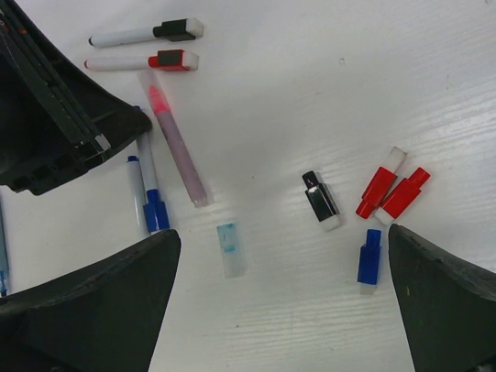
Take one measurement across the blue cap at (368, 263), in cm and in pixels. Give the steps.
Physical size ≈ 3.3 cm
Endpoints: (367, 283), (372, 229)
Apparent size = √((372 − 367)² + (283 − 229)²) = 54 px
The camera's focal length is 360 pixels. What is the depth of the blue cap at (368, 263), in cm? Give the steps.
Depth = focal length × physical size / apparent size = 360 × 3.3 / 54 = 22.0 cm
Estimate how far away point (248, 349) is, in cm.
26.4
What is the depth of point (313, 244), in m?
0.248
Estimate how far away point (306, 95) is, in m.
0.250
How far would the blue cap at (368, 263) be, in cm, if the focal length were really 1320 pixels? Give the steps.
Depth = focal length × physical size / apparent size = 1320 × 3.3 / 54 = 80.7 cm
